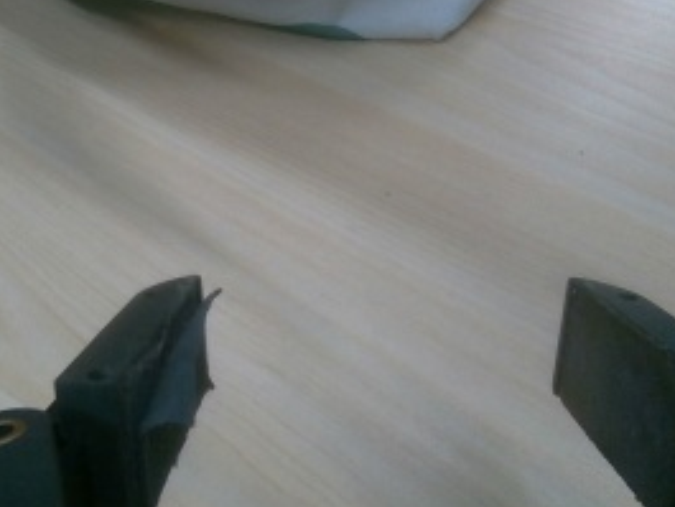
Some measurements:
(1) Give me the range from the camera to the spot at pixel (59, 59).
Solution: Approx. 8.6 inches
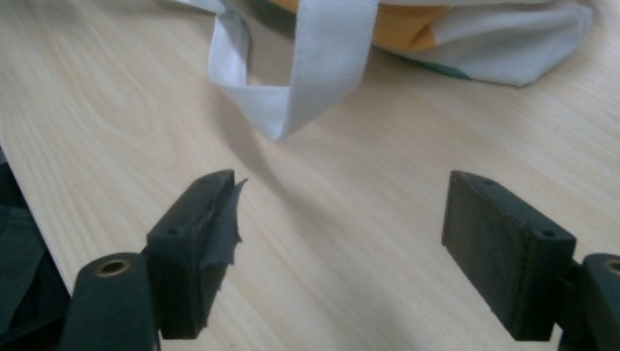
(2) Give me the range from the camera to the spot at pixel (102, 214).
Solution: Approx. 6.4 inches
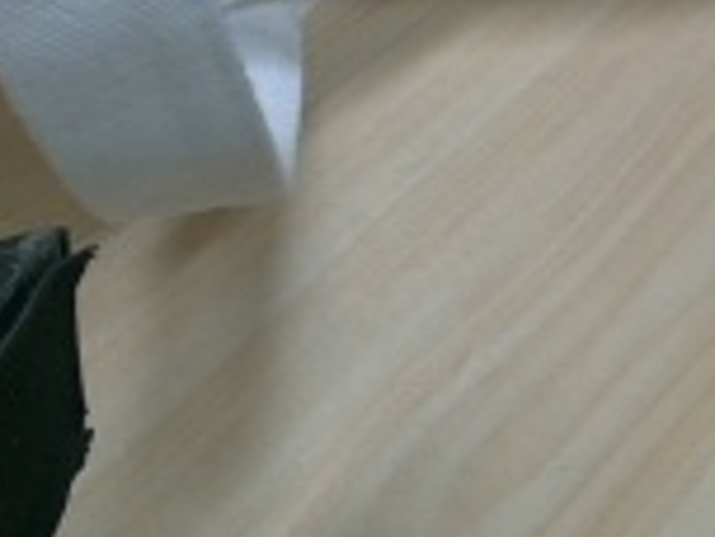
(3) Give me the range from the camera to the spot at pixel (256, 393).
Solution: Approx. 6.5 inches
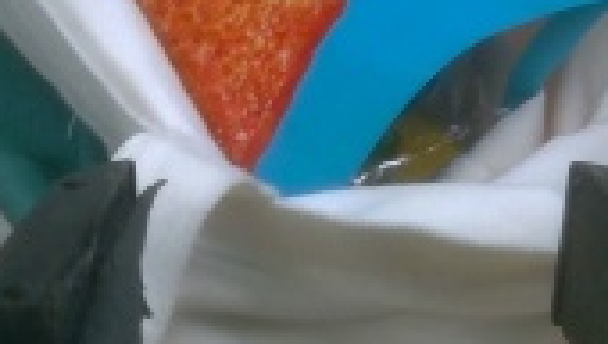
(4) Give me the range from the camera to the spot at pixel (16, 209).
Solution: Approx. 6.7 inches
